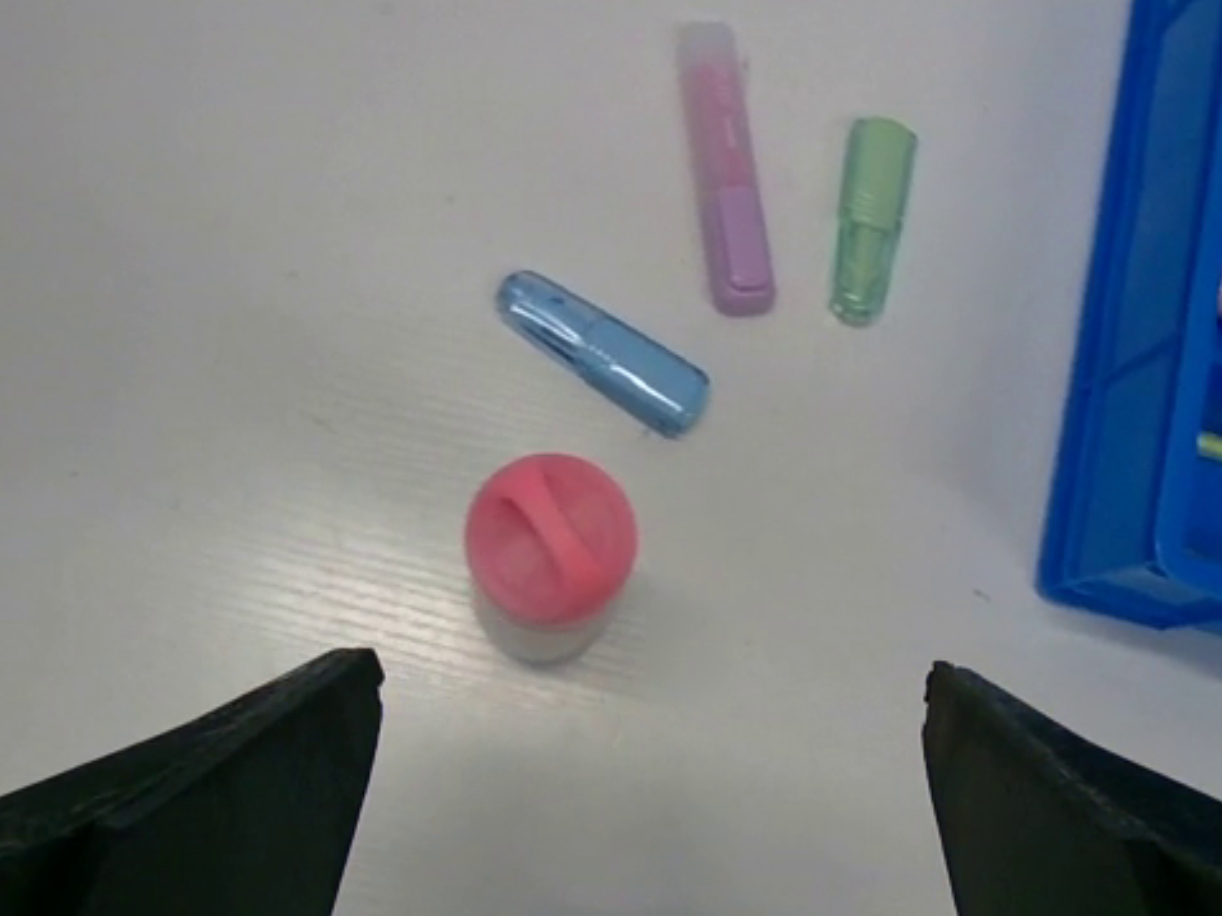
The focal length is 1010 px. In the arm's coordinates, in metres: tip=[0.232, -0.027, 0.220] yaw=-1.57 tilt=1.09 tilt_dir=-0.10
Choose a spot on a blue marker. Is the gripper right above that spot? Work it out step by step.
Blue marker: pixel (639, 373)
Where the gripper would land: (555, 727)
Error right in the image ≈ 0.024 m
Error up in the image ≈ 0.126 m
Image right, in the arm's axes = (cos(yaw), sin(yaw)) = (cos(-1.57), sin(-1.57)) = (0.001, -1.000)
Image up, in the arm's axes = (-sin(yaw), cos(yaw)) = (1.000, 0.001)
Move = error right × image right + error up × image up = 0.024 × (0.001, -1.000) + 0.126 × (1.000, 0.001) = (0.126, -0.024) m
New position = tip + move = (0.232, -0.027) + (0.126, -0.024) = (0.358, -0.051) m
Distance to move = √(0.126² + (-0.024)²) = 0.128 m
Lined up (within 0.02 m)? 0.128 ≥ 0.02, so no
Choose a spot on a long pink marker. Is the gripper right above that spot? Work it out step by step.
Long pink marker: pixel (713, 75)
Where the gripper would land: (555, 727)
Error right in the image ≈ 0.051 m
Error up in the image ≈ 0.253 m
Image right, in the arm's axes = (cos(yaw), sin(yaw)) = (cos(-1.57), sin(-1.57)) = (0.001, -1.000)
Image up, in the arm's axes = (-sin(yaw), cos(yaw)) = (1.000, 0.001)
Move = error right × image right + error up × image up = 0.051 × (0.001, -1.000) + 0.253 × (1.000, 0.001) = (0.253, -0.051) m
New position = tip + move = (0.232, -0.027) + (0.253, -0.051) = (0.485, -0.078) m
Distance to move = √(0.253² + (-0.051)²) = 0.258 m
Lined up (within 0.02 m)? 0.258 ≥ 0.02, so no
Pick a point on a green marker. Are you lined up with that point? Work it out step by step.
Green marker: pixel (881, 149)
Where the gripper would land: (555, 727)
Error right in the image ≈ 0.119 m
Error up in the image ≈ 0.228 m
Image right, in the arm's axes = (cos(yaw), sin(yaw)) = (cos(-1.57), sin(-1.57)) = (0.001, -1.000)
Image up, in the arm's axes = (-sin(yaw), cos(yaw)) = (1.000, 0.001)
Move = error right × image right + error up × image up = 0.119 × (0.001, -1.000) + 0.228 × (1.000, 0.001) = (0.228, -0.119) m
New position = tip + move = (0.232, -0.027) + (0.228, -0.119) = (0.460, -0.146) m
Distance to move = √(0.228² + (-0.119)²) = 0.257 m
Lined up (within 0.02 m)? 0.257 ≥ 0.02, so no
